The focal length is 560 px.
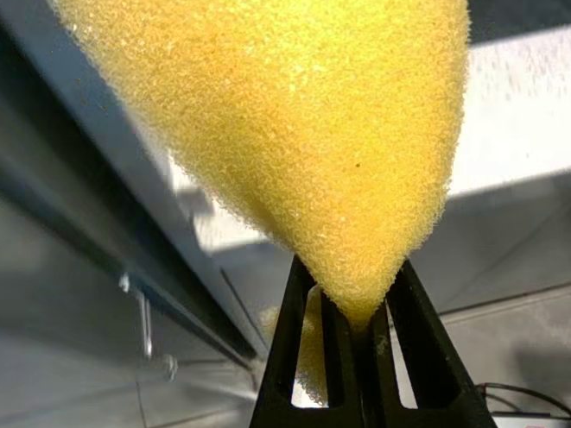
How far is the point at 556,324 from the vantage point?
1.06m

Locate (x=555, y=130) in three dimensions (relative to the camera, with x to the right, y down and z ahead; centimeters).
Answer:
(16.1, -4.9, 33.2)

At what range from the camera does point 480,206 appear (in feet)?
1.18

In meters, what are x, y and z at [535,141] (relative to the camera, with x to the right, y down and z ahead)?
(0.148, -0.042, 0.329)

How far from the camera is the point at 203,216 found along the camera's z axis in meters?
0.32

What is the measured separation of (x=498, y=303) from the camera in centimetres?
108.6

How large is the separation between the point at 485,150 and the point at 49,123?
0.778 feet

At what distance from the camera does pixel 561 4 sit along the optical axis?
661mm

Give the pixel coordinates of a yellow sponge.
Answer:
(301, 104)

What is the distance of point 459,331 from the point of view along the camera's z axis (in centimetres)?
107.1

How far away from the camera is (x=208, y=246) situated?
1.117ft

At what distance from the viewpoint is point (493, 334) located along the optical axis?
3.488 ft

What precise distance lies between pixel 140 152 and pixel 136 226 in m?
0.08

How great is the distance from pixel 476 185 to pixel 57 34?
9.29 inches
